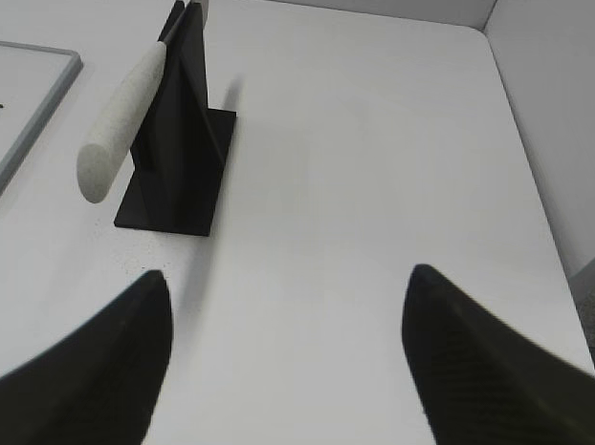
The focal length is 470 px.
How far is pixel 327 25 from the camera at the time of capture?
0.620m

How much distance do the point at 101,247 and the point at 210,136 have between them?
129mm

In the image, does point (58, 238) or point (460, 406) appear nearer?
point (460, 406)

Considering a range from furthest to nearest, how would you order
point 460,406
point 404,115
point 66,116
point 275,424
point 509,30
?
point 509,30 > point 404,115 > point 66,116 > point 275,424 > point 460,406

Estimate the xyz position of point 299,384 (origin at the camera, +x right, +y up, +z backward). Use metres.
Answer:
(0.002, -0.113, -0.331)

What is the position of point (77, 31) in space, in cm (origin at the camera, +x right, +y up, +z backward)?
(-26.0, 22.7, -55.1)

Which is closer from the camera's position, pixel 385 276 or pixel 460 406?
pixel 460 406

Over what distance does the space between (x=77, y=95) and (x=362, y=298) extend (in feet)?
1.170

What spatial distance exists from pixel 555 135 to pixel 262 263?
32.1 centimetres

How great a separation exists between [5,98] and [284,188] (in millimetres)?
290

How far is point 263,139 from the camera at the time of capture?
0.475 meters

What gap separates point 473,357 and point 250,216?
0.338 m

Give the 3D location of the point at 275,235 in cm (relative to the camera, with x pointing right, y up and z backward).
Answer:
(-1.9, -1.1, -40.4)

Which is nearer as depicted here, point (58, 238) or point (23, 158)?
point (58, 238)

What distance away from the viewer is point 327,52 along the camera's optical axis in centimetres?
58.2

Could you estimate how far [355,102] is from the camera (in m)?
0.527

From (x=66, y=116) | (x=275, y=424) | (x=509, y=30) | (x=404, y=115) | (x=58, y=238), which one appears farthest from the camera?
(x=509, y=30)

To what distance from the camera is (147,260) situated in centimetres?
37.7

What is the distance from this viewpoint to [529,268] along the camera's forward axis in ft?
1.352

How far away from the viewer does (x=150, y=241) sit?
0.388 metres

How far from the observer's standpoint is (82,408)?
0.073m

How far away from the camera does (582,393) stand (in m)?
0.069

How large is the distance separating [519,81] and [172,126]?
16.51 inches
